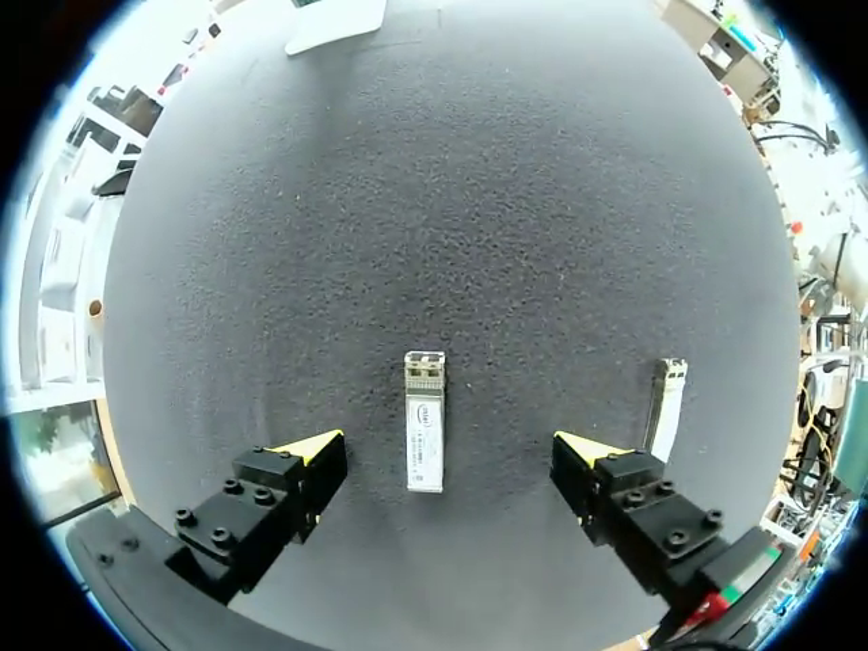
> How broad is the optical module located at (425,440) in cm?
A gripper closing on the optical module located at (425,440) needs an opening of about 1.4 centimetres.
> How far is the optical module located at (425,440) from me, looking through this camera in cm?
The camera depth at the optical module located at (425,440) is 10.0 centimetres.
